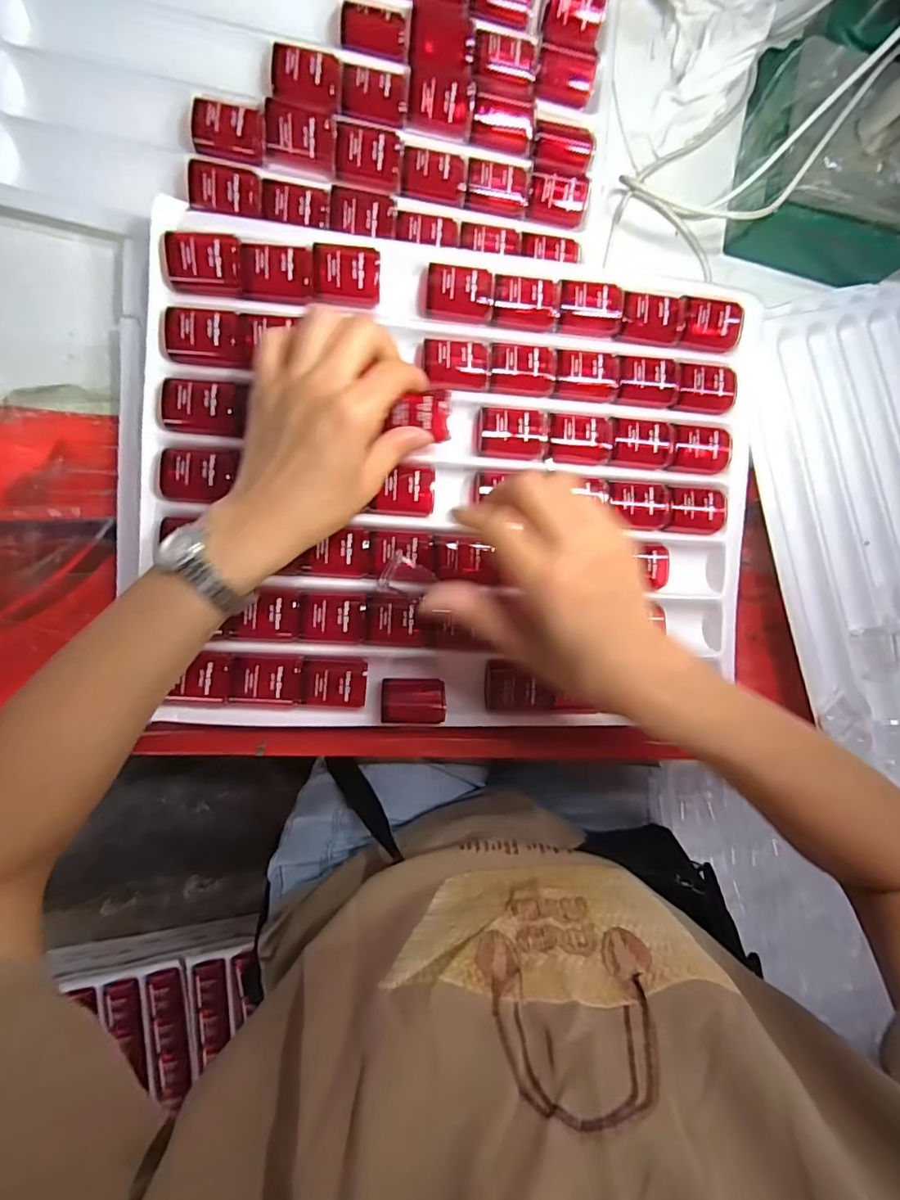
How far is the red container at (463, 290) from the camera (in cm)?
33.3
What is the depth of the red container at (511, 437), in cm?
33.7
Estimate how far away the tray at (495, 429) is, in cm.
33.8
